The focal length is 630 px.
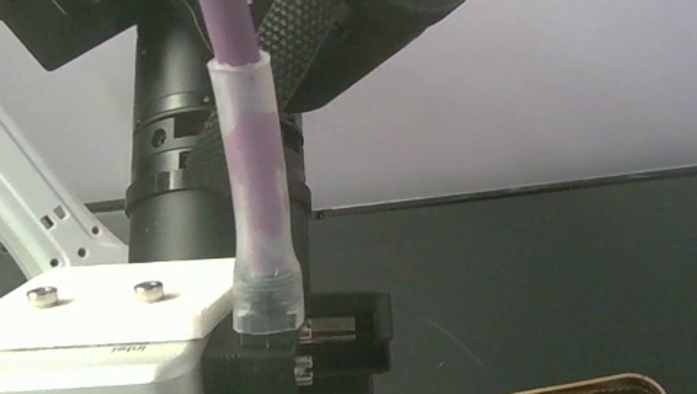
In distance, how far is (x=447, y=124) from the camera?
72.3 cm

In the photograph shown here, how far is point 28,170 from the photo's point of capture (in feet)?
1.303

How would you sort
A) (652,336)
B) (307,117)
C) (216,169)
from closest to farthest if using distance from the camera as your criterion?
(216,169), (652,336), (307,117)

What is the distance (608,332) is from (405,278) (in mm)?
187

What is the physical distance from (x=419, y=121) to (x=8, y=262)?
0.502 metres

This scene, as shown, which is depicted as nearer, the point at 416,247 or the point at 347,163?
the point at 416,247

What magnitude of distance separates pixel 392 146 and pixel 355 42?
60.0 centimetres

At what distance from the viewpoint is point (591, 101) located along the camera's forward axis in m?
0.704

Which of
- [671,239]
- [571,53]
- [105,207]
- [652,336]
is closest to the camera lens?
[652,336]

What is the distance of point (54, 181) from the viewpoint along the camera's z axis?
41.3 centimetres

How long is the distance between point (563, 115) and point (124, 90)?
1.623ft

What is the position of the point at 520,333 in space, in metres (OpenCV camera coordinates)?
(0.147, 0.117, 0.541)

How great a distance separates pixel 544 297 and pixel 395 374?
155mm

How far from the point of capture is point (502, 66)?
0.679 metres

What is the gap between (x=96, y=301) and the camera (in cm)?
11.6

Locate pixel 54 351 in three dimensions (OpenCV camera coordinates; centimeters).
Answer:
(-4.9, 2.6, 10.3)

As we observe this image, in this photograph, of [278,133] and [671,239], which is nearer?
[278,133]

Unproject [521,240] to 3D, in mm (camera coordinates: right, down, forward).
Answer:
(172, 44, 631)

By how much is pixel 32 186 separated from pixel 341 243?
33.9 centimetres

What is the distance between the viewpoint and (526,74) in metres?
0.685

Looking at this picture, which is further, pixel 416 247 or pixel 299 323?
pixel 416 247

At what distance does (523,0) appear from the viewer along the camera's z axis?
63.7 centimetres

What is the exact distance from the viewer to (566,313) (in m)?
0.551
